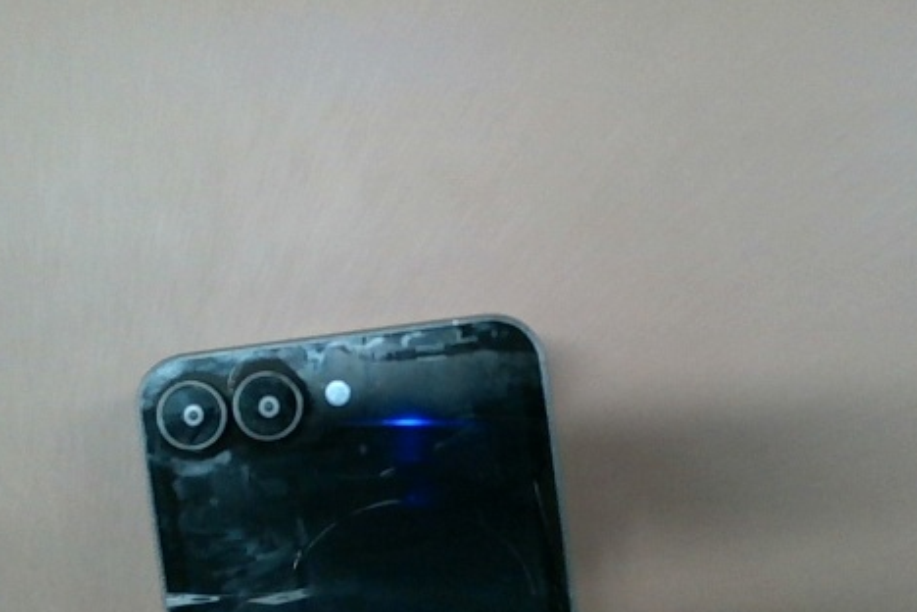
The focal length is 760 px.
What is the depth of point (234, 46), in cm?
15.9
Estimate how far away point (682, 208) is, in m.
0.161
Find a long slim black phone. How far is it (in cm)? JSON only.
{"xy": [355, 485], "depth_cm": 12.9}
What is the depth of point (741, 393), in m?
0.164
